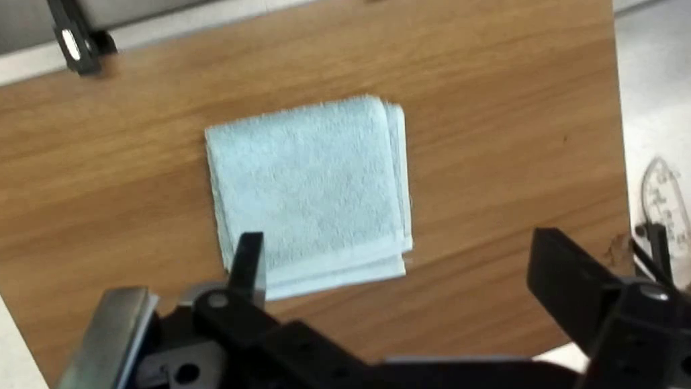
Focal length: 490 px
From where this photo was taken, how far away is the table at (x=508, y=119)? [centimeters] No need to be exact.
50 centimeters
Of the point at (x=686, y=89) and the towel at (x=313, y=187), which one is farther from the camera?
the point at (x=686, y=89)
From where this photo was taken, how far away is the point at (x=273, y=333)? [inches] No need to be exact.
4 inches
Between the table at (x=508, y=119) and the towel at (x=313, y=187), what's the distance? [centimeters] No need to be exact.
21 centimeters
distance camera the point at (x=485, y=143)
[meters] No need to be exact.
0.50 meters
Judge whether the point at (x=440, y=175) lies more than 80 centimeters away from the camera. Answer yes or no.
no
